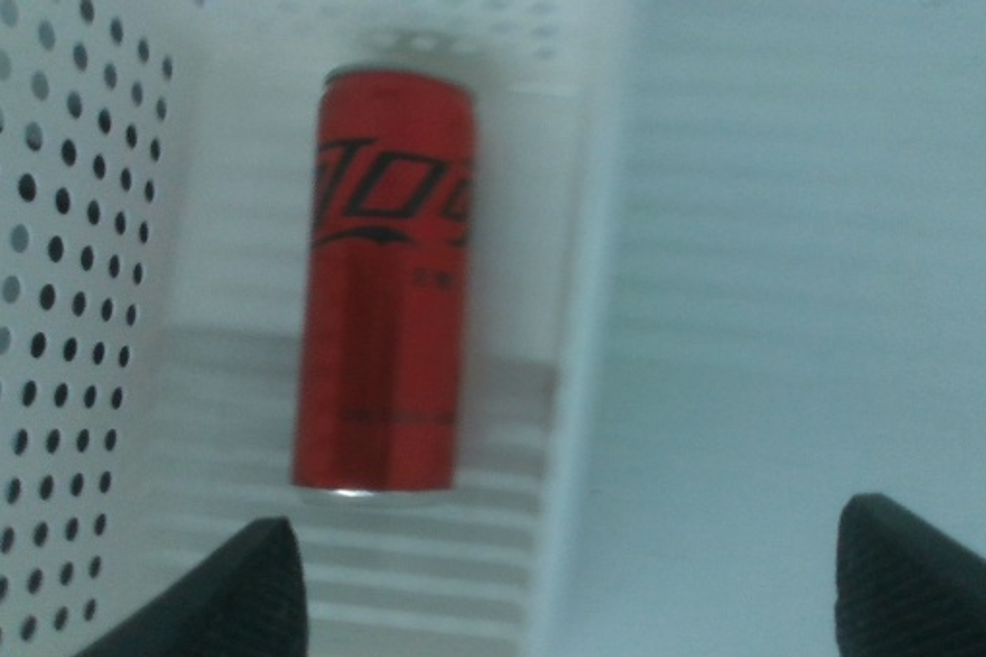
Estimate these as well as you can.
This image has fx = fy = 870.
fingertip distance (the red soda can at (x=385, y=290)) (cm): 18.0
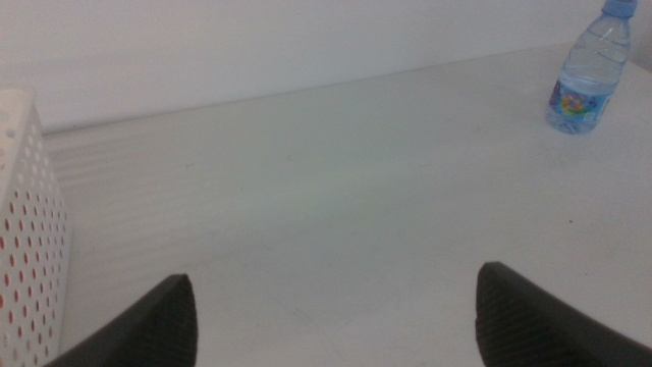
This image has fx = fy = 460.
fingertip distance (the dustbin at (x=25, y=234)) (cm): 28.7
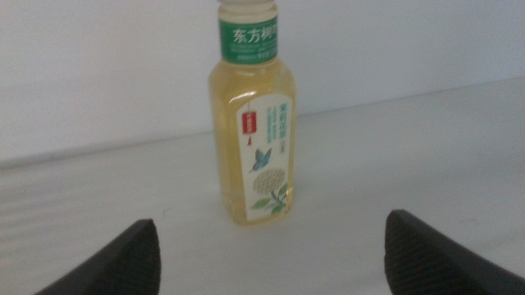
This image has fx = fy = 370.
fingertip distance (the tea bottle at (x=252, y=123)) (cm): 15.1
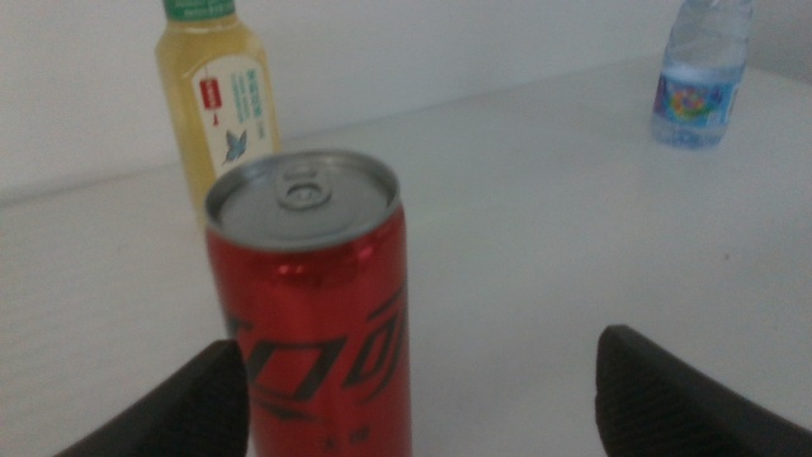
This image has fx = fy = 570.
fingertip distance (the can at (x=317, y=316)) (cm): 4.5
